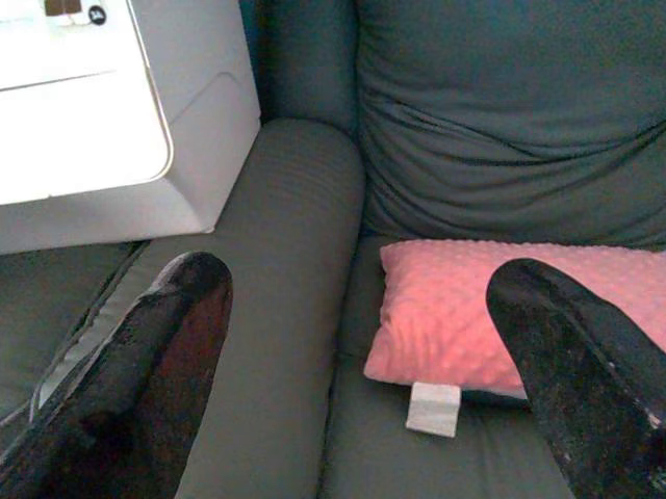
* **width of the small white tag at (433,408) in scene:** 45 mm
